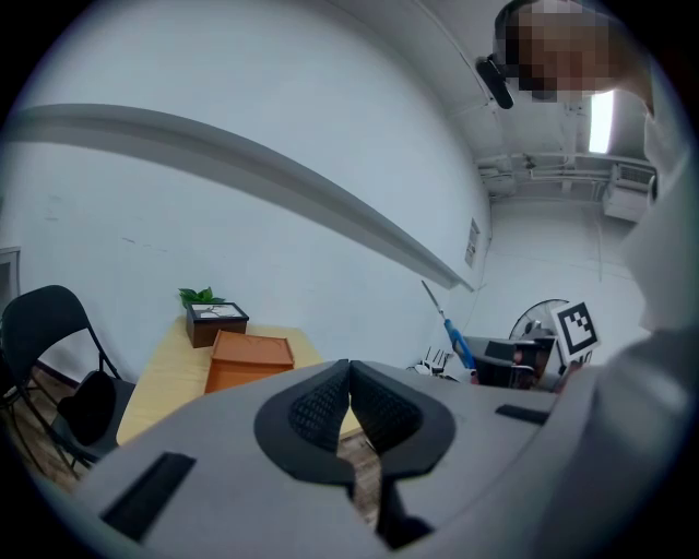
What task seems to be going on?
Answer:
Moving or testing a hand-held gripper
Which object, pixel column 434, row 365 or pixel column 439, row 158, has more distance to the camera?
Answer:
pixel column 434, row 365
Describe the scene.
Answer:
A fisheye view looks past a dark gripper into a room with white walls. On the left, a black folding chair stands beside a pale yellow table holding an orange tray-like item and a brown box, with green leaves behind. On the right are a person with a blurred face, a black-and-white square marker and some cluttered equipment.
Is pixel column 458, row 215 in front of the orange box at column 248, row 361, as seen from the camera?
Answer:
no
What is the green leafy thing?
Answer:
A plant
